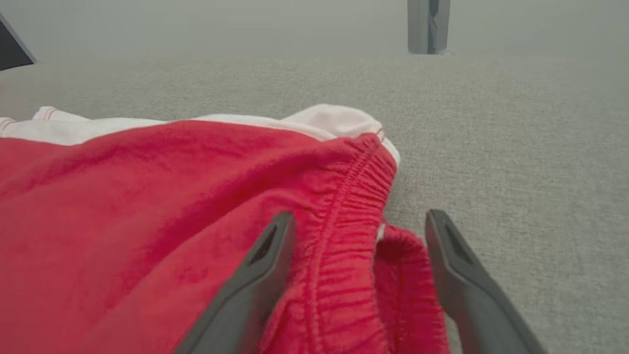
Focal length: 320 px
(1) As seen in the photo, which lies farther from the camera: the garment seen at (x=133, y=226) or the spot at pixel (x=581, y=46)?
Solution: Seen from the camera, of the garment seen at (x=133, y=226) and the spot at pixel (x=581, y=46) the further one is the spot at pixel (x=581, y=46).
(2) As seen in the photo, which lies farther from the camera: the spot at pixel (x=60, y=97) or the spot at pixel (x=68, y=77)?
Solution: Seen from the camera, of the spot at pixel (x=60, y=97) and the spot at pixel (x=68, y=77) the further one is the spot at pixel (x=68, y=77).
(3) As seen in the photo, which lies farther from the camera: the spot at pixel (x=618, y=323) or the spot at pixel (x=491, y=240)?
Solution: Seen from the camera, of the spot at pixel (x=618, y=323) and the spot at pixel (x=491, y=240) the further one is the spot at pixel (x=491, y=240).
(4) As seen in the photo, which lies farther from the camera: the spot at pixel (x=458, y=87) or the spot at pixel (x=164, y=93)?
Solution: Seen from the camera, of the spot at pixel (x=458, y=87) and the spot at pixel (x=164, y=93) the further one is the spot at pixel (x=164, y=93).
(5) What distance separates the spot at pixel (x=618, y=323) from the garment seen at (x=133, y=226)?
Solution: The vector from the spot at pixel (x=618, y=323) to the garment seen at (x=133, y=226) has a length of 7.1 in.
(6) Roughly how far is the spot at pixel (x=581, y=46) from the spot at pixel (x=164, y=93) in the actual scene?
Solution: The spot at pixel (x=581, y=46) and the spot at pixel (x=164, y=93) are 23.3 in apart.
